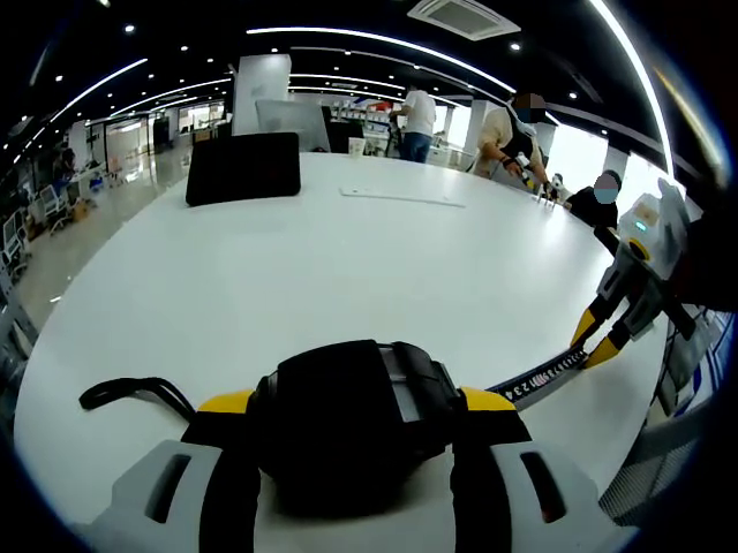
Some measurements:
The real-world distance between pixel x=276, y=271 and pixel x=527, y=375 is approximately 26.9 centimetres.
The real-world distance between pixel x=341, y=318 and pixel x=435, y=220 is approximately 30.9 centimetres.
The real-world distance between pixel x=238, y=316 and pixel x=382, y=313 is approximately 13.0 centimetres.
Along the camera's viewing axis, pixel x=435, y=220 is 43.6 centimetres out.
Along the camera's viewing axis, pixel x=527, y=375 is 17.1 centimetres out.
